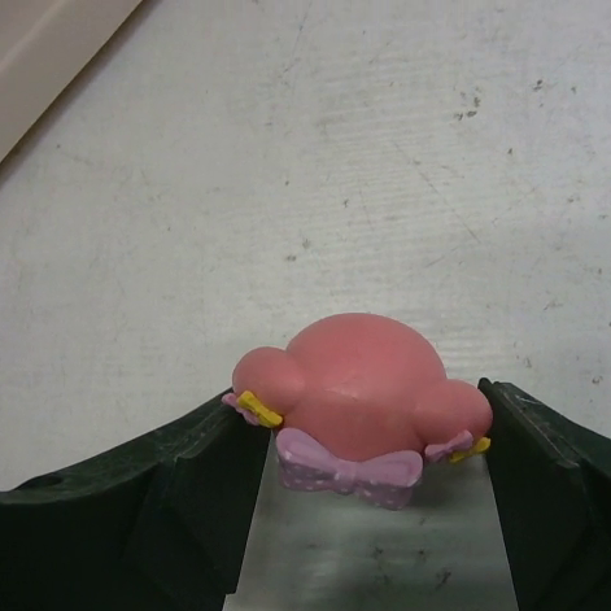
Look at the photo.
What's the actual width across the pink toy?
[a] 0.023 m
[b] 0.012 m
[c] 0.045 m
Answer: c
